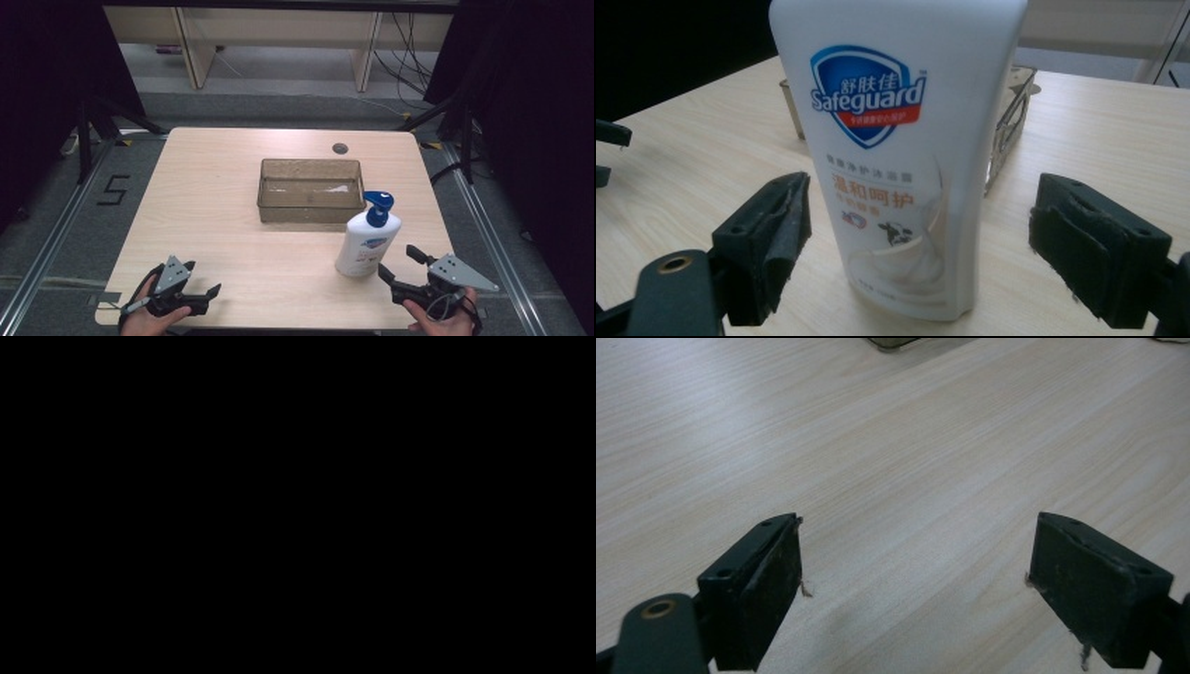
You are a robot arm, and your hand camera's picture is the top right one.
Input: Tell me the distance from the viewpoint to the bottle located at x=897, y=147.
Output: Approx. 0.119 m.
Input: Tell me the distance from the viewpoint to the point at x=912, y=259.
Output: Approx. 0.160 m.
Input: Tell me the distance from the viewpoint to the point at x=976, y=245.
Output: Approx. 0.163 m.
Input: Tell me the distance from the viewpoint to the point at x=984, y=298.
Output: Approx. 0.214 m.
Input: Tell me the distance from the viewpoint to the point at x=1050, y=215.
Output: Approx. 0.087 m.
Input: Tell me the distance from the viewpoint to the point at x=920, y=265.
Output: Approx. 0.162 m.
